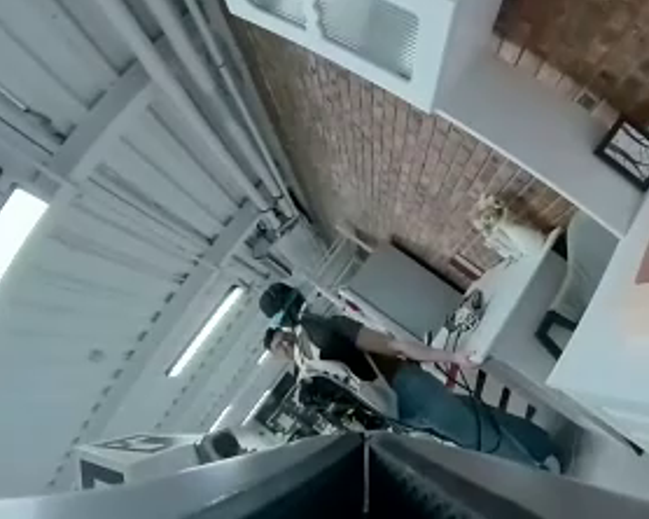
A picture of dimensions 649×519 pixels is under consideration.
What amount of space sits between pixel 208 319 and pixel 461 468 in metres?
3.990

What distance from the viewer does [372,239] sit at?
3.344 meters

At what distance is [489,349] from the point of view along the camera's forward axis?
1.128 meters

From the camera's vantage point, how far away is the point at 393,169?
6.076ft

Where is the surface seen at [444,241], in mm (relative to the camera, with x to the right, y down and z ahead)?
(765, -116, 2187)

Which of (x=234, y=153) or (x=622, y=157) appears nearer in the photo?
(x=622, y=157)

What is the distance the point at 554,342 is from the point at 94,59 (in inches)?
96.38

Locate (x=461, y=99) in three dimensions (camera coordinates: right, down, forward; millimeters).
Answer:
(299, -363, 726)

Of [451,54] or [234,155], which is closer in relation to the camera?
[451,54]

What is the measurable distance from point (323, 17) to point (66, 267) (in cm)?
236.3

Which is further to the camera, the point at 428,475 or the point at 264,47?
the point at 264,47

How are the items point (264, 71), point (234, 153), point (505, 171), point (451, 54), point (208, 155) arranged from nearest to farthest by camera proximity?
point (451, 54), point (505, 171), point (264, 71), point (234, 153), point (208, 155)

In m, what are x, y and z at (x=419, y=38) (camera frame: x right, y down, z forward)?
(0.161, -0.401, 0.572)

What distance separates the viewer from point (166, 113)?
85.58 inches

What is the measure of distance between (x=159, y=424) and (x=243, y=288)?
2323mm

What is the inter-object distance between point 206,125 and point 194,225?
140.0cm

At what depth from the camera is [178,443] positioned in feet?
0.684

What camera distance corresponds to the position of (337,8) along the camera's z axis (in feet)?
2.180

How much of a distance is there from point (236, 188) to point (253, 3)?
2.581 meters

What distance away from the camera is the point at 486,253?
1898 mm

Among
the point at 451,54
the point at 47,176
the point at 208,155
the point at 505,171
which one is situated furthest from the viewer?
the point at 208,155

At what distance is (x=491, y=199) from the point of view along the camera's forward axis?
1.285 m

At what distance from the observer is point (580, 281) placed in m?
1.024
